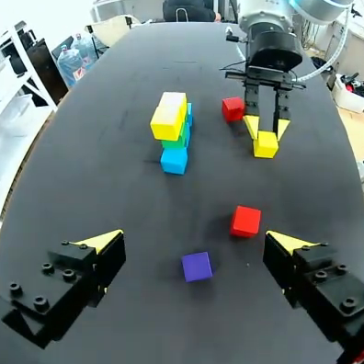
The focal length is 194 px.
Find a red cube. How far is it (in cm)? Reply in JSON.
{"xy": [233, 108], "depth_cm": 31.3}
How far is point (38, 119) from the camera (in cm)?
126.0
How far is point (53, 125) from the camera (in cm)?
36.1
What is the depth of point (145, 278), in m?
0.208
